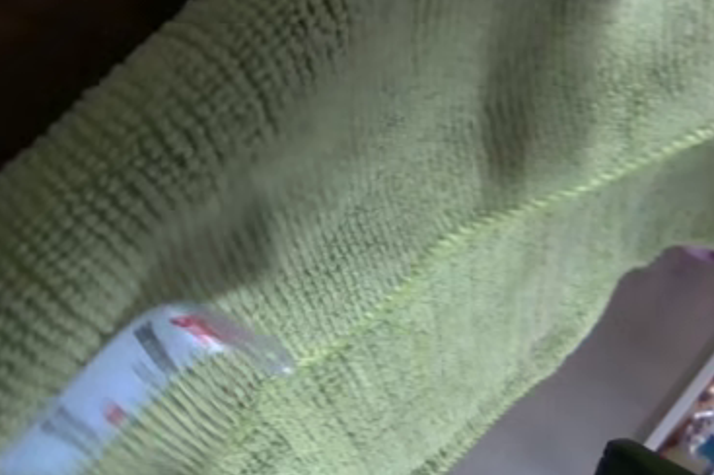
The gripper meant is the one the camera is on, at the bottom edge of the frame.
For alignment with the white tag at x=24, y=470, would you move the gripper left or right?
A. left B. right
A.
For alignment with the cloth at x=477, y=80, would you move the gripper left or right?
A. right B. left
A.
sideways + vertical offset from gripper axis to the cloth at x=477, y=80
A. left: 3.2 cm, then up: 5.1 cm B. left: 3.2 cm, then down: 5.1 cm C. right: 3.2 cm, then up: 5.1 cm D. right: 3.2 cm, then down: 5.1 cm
C.
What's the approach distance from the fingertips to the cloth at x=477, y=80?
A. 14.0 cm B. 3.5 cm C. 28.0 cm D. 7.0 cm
B.
